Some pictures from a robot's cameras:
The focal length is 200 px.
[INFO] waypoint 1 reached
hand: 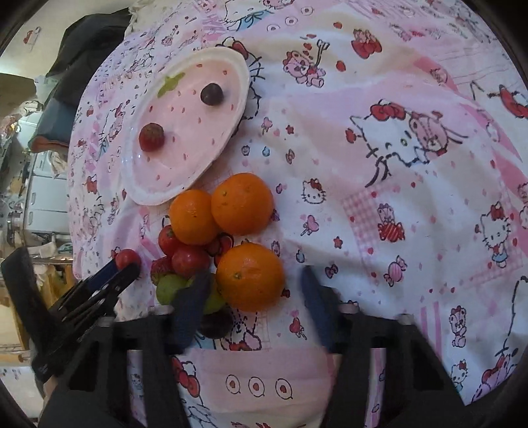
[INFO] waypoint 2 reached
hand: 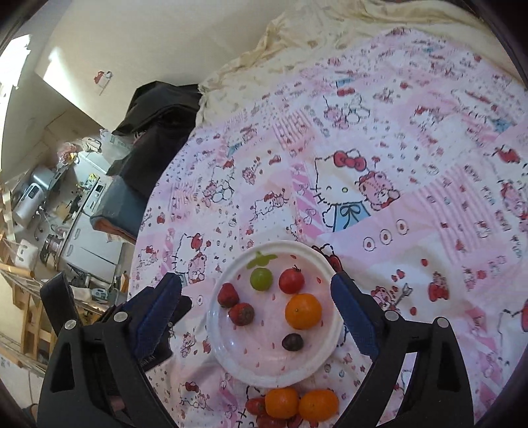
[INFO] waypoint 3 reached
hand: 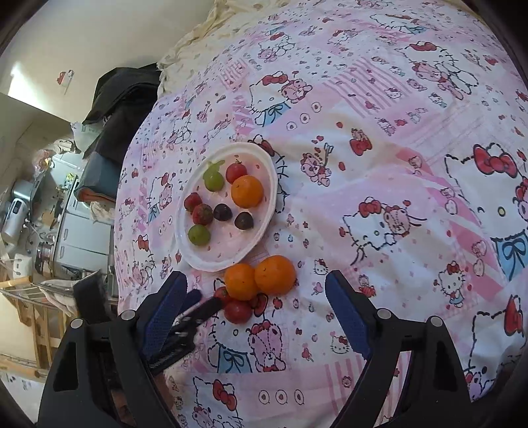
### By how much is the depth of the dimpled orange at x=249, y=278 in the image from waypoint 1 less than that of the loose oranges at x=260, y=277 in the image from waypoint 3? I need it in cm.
9.5 cm

